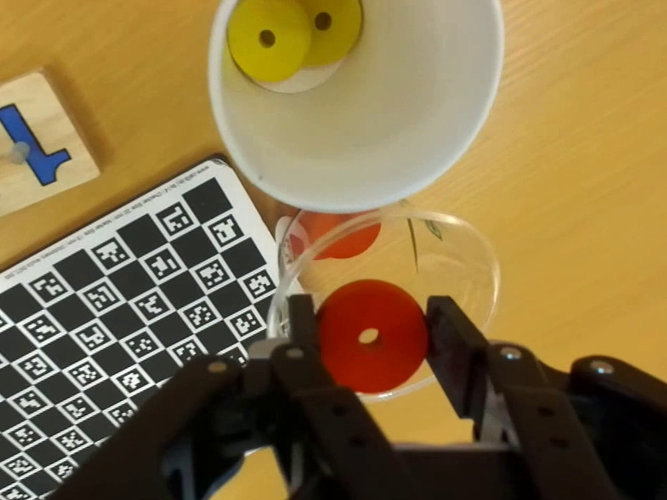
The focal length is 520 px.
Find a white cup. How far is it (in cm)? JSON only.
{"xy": [390, 141], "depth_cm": 20.3}
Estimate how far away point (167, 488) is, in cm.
8.7
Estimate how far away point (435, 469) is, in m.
0.091
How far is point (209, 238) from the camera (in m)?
0.284
